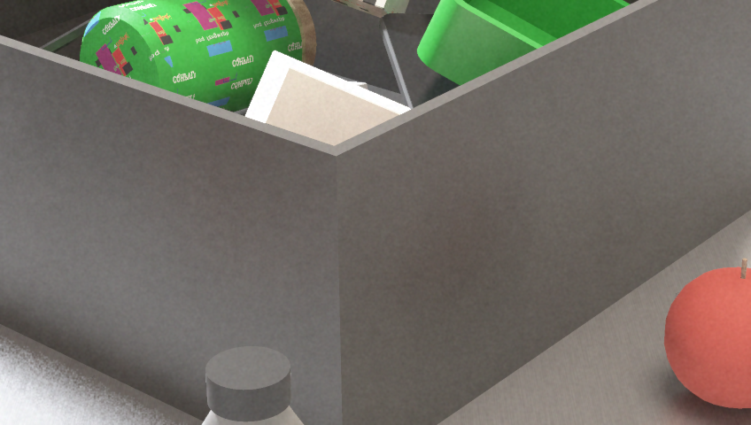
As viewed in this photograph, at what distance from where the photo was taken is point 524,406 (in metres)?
0.89

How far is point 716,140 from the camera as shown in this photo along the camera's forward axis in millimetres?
1025

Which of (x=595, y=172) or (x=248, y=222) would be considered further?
(x=595, y=172)

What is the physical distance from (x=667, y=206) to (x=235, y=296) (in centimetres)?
29.2

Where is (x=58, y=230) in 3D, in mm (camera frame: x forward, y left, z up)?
(902, 163, -9)

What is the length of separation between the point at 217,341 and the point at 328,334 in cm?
7.8

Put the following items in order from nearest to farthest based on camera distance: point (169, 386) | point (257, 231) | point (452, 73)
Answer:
point (257, 231) → point (169, 386) → point (452, 73)

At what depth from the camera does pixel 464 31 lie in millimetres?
987

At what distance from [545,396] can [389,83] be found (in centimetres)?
41.8

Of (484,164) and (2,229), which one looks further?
(2,229)

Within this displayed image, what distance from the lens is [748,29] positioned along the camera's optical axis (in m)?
1.02

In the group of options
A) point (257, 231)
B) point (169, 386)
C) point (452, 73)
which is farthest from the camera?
point (452, 73)

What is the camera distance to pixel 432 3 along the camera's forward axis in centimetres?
120.8

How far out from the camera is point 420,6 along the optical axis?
121.7 cm

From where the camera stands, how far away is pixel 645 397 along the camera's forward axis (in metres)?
0.89

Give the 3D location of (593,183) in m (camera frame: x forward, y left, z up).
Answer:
(0.927, -0.115, 0.015)

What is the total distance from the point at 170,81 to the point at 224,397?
507mm

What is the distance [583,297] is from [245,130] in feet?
0.83

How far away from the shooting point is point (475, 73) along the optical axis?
3.269 ft

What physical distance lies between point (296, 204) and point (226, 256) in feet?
0.20

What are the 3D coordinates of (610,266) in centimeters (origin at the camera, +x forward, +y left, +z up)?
(96.7, -12.9, -3.0)

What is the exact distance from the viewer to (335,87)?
0.88 m

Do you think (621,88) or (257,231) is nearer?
(257,231)
